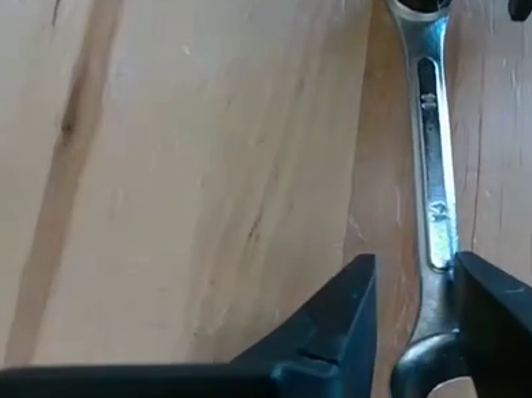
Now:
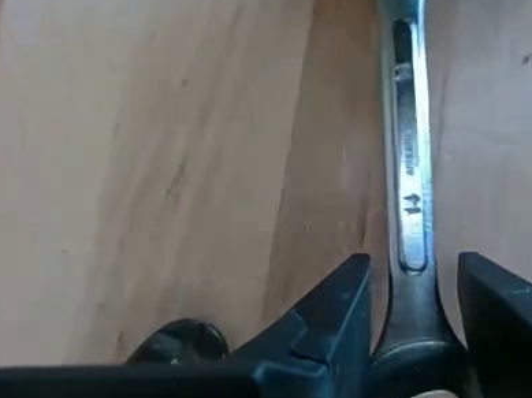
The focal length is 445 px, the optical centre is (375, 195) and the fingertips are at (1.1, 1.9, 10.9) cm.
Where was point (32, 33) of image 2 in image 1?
[130, 104]
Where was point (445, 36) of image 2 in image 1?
[477, 85]
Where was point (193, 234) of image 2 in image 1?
[273, 269]
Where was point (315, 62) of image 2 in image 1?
[369, 113]
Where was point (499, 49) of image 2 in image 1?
[525, 95]
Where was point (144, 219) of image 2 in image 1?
[230, 259]
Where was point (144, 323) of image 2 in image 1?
[233, 346]
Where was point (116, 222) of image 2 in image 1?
[207, 262]
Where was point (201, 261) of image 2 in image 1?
[281, 291]
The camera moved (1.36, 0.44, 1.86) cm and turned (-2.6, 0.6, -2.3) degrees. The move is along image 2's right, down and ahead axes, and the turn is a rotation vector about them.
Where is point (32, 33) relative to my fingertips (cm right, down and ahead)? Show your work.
In image 1: (130, 104)
Lens distortion: small
Corrected for the turn = (130, 104) rotated by (2.6, -0.6, 2.3) degrees = (125, 72)
Parallax in x = 125 - 32 = 93 px
Pixels from centre = 125 - 375 = -250 px
Depth = (focal length * move right - pixels from centre * move ahead) / parallax = (445 * 1.36 - (-250) * 1.86) / 93 = (605.2 - (-465)) / 93 = 1070.2 / 93 = 11.5 cm
Right of the camera = (x - centre x) * depth / focal length = (32 - 375) * 11.5 / 445 = -8.9 cm
Down from the camera = (y - centre y) * depth / focal length = (33 - 195) * 11.5 / 445 = -4.2 cm
From the fingertips = (right, down, depth) - fingertips = (-8.9, -4.2, 11.5) - (1.1, 1.9, 10.9) = (-10.0, -6.1, 0.6) cm
Between the fingers? no
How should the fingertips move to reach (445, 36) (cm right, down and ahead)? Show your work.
In image 1: (477, 85)
Lens distortion: small
Corrected for the turn = (477, 85) rotated by (2.6, -0.6, 2.3) degrees = (478, 68)
Parallax in x = 478 - 445 = 33 px
Pixels from centre = 478 - 375 = 103 px
Depth = (focal length * move right - pixels from centre * move ahead) / parallax = (445 * 1.36 - 103 * 1.86) / 33 = (605.2 - 191.58) / 33 = 413.62 / 33 = 12.5 cm
Right of the camera = (x - centre x) * depth / focal length = (445 - 375) * 12.5 / 445 = 2.0 cm
Down from the camera = (y - centre y) * depth / focal length = (36 - 195) * 12.5 / 445 = -4.5 cm
From the fingertips = (right, down, depth) - fingertips = (2.0, -4.5, 12.5) - (1.1, 1.9, 10.9) = (0.9, -6.4, 1.6) cm
Between the fingers? no
